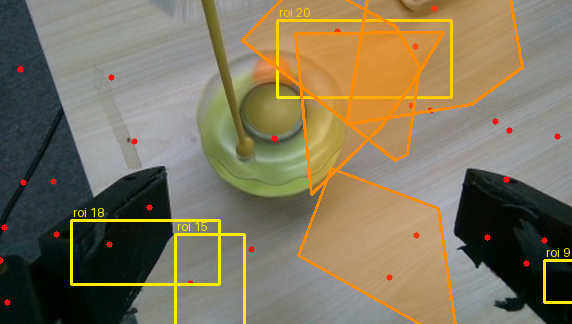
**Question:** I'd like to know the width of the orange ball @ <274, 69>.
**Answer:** 0.022 m

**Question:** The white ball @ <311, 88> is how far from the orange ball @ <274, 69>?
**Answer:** 0.024 m

